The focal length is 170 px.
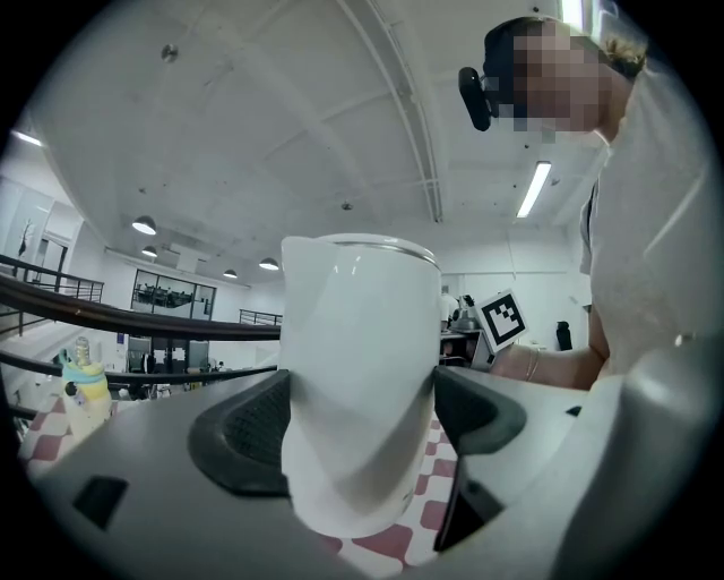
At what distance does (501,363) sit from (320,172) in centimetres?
346.2

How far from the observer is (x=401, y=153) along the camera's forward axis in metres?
2.21

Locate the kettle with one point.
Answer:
(363,373)

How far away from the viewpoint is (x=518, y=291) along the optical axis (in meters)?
2.71

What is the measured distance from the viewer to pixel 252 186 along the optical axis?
9.394 ft

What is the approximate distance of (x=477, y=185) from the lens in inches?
94.98

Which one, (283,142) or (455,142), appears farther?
(283,142)

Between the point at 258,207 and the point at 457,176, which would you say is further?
the point at 258,207

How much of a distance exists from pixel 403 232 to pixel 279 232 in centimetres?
344.9

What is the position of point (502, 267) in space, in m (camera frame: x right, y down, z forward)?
(2.846, -0.423, 2.893)

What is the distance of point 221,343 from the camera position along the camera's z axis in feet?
18.89

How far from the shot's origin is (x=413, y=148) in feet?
6.30

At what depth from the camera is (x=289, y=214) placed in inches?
150.88

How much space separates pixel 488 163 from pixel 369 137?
186.5 centimetres

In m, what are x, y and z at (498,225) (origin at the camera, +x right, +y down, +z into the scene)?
(2.925, -1.354, 3.001)

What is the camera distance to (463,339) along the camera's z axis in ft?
0.62

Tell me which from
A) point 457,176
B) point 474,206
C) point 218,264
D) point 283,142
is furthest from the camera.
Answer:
point 218,264

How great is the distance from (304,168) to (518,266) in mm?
4528
